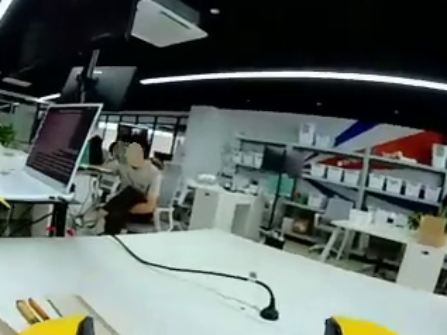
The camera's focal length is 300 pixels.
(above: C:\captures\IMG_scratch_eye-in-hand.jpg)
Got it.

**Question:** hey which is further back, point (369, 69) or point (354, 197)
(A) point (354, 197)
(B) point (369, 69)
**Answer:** A

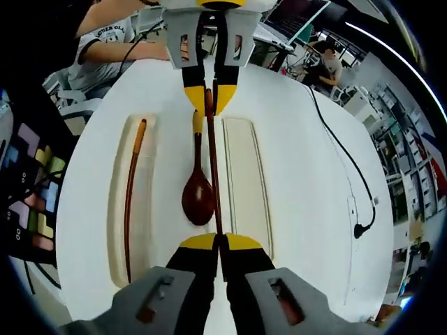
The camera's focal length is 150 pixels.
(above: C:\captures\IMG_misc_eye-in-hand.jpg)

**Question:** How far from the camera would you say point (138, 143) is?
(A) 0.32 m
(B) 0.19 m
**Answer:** B

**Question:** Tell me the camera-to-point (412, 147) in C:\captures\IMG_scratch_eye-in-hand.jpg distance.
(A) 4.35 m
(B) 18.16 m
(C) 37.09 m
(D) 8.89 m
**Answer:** A

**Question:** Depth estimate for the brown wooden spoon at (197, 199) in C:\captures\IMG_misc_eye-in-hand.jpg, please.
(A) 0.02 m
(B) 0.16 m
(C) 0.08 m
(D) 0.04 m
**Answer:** B

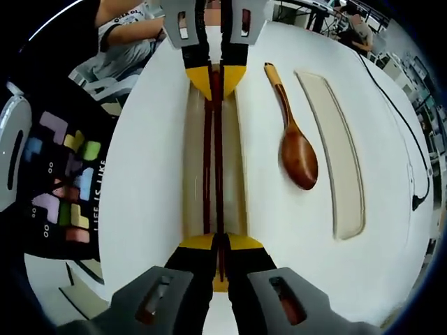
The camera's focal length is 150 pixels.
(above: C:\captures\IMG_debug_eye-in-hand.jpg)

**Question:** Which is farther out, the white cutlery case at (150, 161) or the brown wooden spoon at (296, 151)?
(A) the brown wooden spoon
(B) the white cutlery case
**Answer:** B

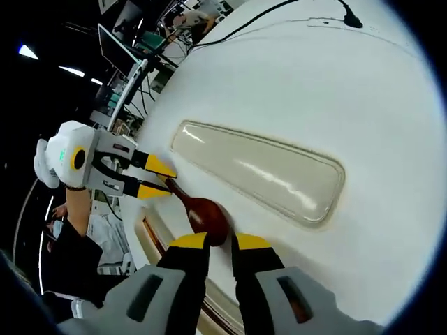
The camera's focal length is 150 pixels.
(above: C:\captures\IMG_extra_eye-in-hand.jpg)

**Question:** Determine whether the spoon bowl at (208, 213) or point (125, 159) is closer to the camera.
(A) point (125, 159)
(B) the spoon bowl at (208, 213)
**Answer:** B

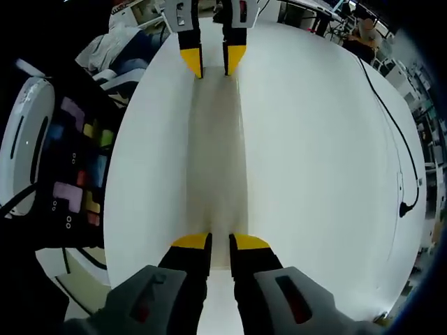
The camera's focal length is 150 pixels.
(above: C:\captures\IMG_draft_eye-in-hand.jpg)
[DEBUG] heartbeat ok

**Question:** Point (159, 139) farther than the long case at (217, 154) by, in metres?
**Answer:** 0.04 m

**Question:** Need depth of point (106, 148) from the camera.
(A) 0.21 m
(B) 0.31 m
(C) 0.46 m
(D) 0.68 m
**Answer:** A

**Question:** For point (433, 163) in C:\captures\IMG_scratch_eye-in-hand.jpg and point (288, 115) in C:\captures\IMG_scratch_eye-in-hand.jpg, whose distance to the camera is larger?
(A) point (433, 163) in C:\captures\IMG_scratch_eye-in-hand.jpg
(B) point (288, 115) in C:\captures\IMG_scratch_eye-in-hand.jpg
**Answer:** B

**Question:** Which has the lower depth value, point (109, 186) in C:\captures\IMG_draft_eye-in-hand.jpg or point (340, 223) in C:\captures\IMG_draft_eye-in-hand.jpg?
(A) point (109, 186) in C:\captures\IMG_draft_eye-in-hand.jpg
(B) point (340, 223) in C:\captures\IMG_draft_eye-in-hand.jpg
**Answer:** B

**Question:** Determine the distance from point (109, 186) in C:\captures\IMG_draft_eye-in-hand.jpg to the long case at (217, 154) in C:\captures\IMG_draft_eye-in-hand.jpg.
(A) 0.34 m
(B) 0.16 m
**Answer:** B

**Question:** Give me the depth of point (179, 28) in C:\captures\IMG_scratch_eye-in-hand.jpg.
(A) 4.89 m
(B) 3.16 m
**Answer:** B

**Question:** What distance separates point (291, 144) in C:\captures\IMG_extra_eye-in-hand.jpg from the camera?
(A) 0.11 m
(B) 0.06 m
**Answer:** A

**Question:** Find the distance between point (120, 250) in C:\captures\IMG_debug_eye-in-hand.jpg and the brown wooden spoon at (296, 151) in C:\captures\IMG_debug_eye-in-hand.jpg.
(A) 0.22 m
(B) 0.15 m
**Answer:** A

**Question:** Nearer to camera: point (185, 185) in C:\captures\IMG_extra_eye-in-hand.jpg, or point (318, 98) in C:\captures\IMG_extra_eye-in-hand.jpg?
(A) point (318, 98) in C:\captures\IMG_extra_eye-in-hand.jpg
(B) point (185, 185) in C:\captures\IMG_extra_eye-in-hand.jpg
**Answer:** A

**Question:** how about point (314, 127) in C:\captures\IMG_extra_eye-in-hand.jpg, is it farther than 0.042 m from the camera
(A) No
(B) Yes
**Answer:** B

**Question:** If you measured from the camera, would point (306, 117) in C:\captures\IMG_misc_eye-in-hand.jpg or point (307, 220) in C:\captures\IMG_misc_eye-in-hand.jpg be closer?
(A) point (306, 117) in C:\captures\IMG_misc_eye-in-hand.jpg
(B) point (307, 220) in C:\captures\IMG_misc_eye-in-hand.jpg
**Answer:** B

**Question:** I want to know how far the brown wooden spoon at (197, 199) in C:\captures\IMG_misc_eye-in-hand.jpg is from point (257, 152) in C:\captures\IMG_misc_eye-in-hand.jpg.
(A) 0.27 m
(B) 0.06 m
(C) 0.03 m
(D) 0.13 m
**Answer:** D

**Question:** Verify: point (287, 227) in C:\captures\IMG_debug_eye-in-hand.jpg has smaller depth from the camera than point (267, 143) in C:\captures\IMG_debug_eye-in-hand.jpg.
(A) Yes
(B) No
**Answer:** A

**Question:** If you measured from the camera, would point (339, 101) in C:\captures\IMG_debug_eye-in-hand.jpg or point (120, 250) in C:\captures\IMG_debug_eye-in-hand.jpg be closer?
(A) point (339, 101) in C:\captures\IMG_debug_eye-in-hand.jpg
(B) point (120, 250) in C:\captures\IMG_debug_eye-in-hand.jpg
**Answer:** B

